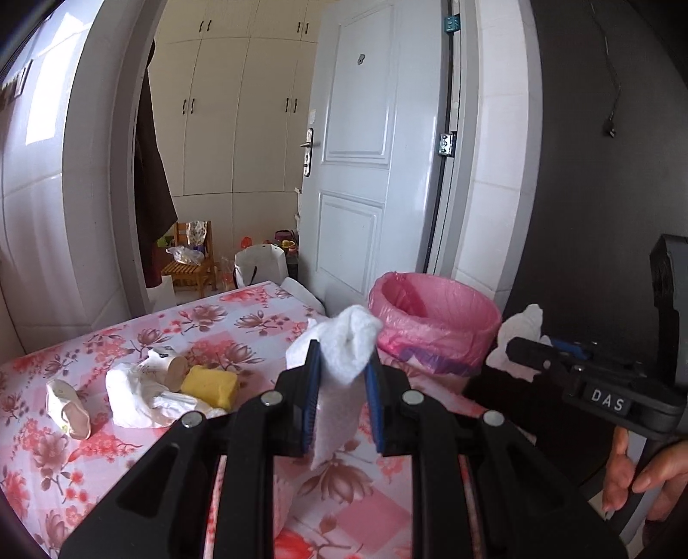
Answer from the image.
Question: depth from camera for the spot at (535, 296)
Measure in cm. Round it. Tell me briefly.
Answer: The camera sees the spot at (535, 296) at a depth of 60 centimeters.

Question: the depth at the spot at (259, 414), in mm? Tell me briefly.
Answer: The depth of the spot at (259, 414) is 66 millimeters.

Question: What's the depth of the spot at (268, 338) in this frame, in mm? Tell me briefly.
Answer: The camera sees the spot at (268, 338) at a depth of 416 millimeters.

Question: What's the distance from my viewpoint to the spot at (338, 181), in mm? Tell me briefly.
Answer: The spot at (338, 181) has a depth from the camera of 1253 millimeters.

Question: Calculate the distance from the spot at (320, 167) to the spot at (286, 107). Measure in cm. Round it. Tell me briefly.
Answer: The straight-line distance between the spot at (320, 167) and the spot at (286, 107) is 96 centimeters.

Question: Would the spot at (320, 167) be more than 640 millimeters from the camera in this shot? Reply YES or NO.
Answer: YES

